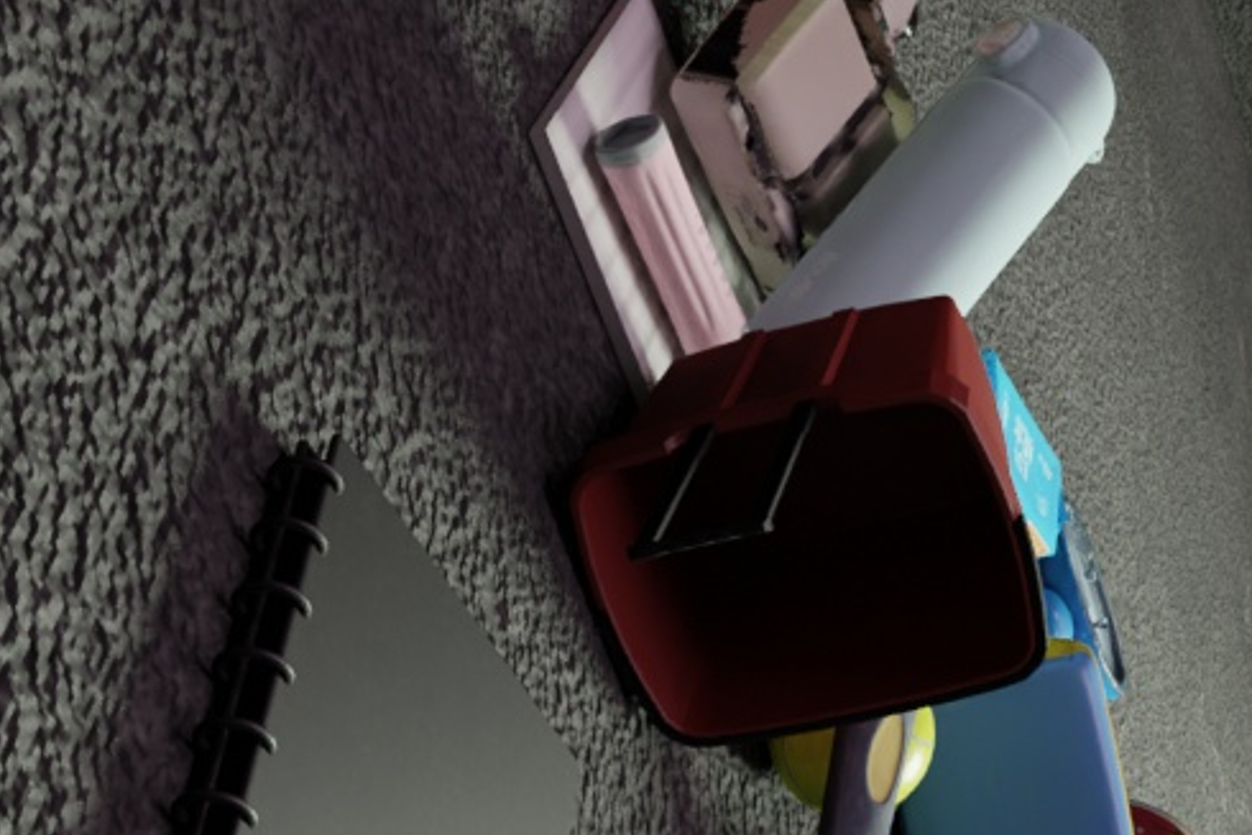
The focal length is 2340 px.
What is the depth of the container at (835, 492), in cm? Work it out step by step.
Endpoints: (581, 582), (1010, 477)
Actual size ~ 14.5 cm
Apparent size = sqrt((1010 - 581)**2 + (582 - 477)**2) = 442 px
Depth = focal length * actual size / apparent size = 2340 * 14.5 / 442 = 76.8 cm
